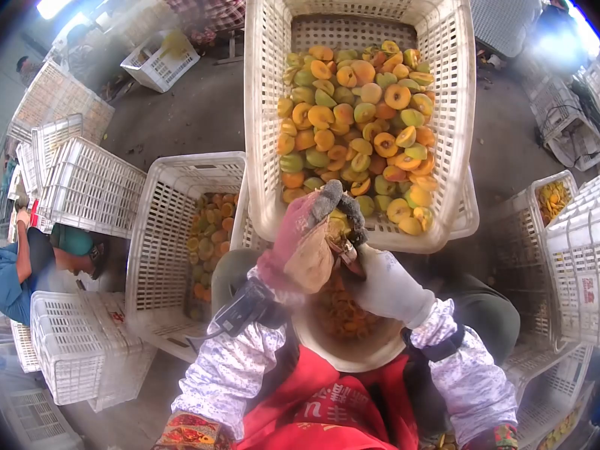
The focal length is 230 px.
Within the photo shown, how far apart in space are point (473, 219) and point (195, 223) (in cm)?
84.1

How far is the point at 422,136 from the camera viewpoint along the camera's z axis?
373 millimetres

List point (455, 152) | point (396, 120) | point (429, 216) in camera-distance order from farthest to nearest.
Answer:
point (396, 120), point (429, 216), point (455, 152)

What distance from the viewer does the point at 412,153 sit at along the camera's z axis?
1.261ft

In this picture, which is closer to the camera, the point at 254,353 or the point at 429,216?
the point at 254,353

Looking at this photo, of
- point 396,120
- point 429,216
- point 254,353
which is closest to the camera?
point 254,353

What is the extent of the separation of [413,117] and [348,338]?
59.4 cm

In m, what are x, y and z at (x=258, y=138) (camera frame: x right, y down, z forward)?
(-0.068, -0.140, 0.351)

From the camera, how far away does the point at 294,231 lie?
9.78 inches

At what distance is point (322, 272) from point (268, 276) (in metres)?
0.06

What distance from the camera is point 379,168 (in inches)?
17.71

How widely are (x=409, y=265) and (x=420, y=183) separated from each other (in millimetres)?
348

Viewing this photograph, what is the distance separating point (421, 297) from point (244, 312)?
0.623 ft

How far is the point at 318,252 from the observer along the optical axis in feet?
0.81

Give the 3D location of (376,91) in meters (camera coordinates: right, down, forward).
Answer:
(0.147, -0.262, 0.378)

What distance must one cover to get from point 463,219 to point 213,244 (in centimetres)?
71.1

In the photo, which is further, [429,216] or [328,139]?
[328,139]

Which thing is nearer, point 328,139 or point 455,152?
point 455,152

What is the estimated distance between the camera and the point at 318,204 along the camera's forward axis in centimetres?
24.6

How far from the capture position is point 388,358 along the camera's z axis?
0.40 m

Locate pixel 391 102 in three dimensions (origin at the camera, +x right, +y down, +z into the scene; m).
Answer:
(0.173, -0.238, 0.374)

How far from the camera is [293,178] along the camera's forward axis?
50.6cm

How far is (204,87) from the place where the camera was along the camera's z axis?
0.94 metres
